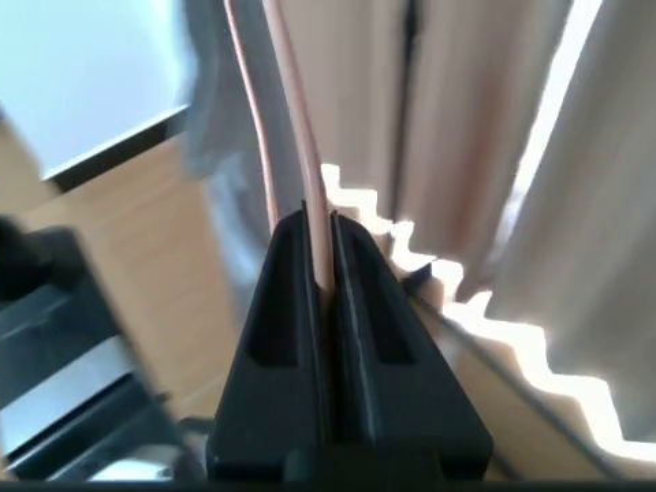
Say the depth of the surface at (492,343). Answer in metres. The surface at (492,343) sits about 1.141m away.
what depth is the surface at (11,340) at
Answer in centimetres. Roughly 45.7cm from the viewpoint.
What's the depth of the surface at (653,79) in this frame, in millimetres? Estimated at 613mm.
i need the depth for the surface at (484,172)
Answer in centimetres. Looks like 91.2cm.
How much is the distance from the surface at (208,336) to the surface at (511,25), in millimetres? Somewhere around 1064mm.
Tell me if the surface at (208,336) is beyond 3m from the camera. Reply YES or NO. NO
